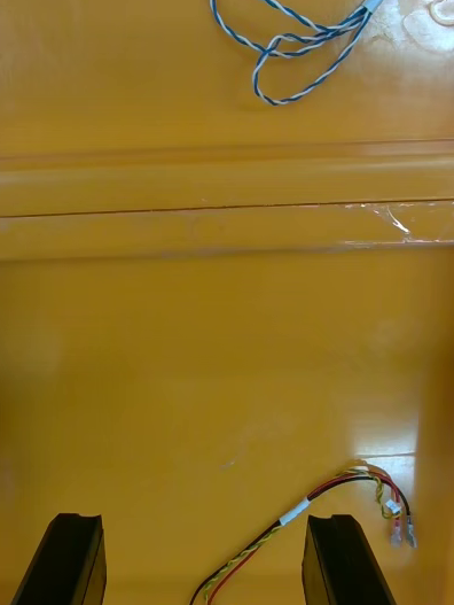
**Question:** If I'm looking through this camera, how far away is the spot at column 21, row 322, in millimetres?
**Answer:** 232

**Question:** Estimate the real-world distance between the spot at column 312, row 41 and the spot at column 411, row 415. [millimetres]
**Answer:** 201

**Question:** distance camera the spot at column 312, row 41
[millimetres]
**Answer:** 199

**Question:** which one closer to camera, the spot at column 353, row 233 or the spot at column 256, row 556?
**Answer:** spot at column 353, row 233

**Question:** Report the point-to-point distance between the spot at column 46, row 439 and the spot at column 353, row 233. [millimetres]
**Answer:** 204

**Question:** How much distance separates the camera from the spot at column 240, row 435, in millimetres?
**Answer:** 261

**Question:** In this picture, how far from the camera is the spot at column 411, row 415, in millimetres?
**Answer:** 263

